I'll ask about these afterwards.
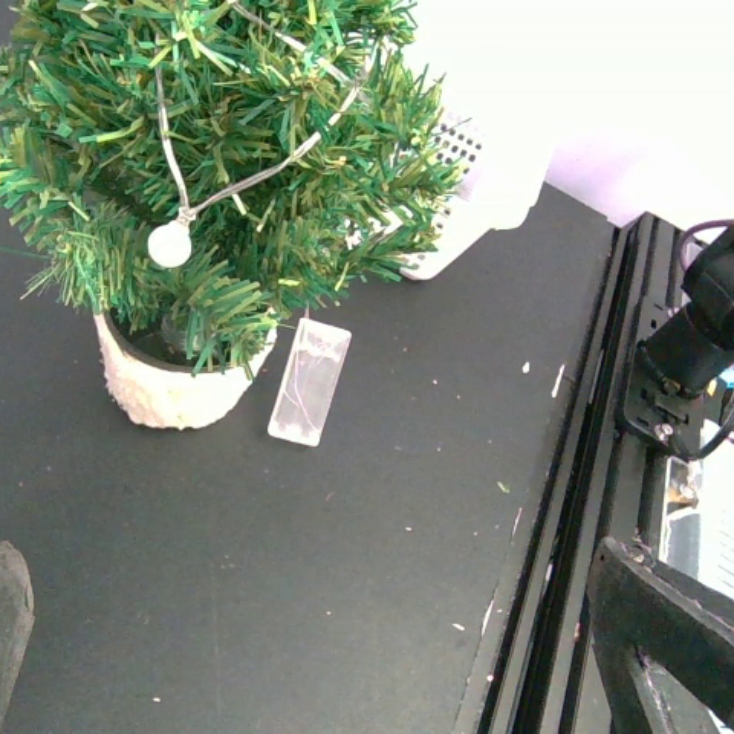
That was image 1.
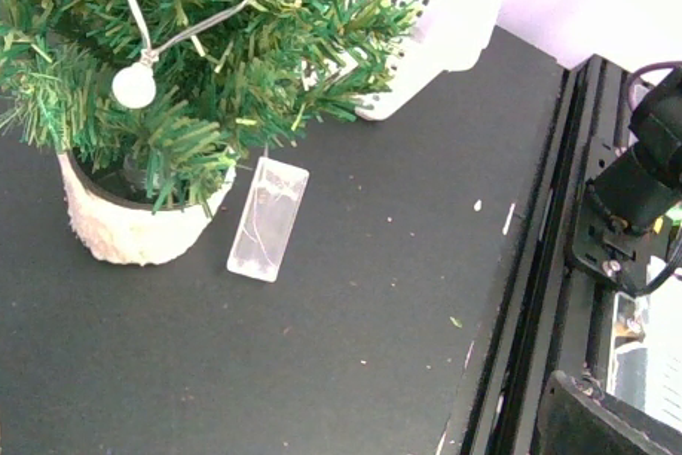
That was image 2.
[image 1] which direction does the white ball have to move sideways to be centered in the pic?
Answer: right
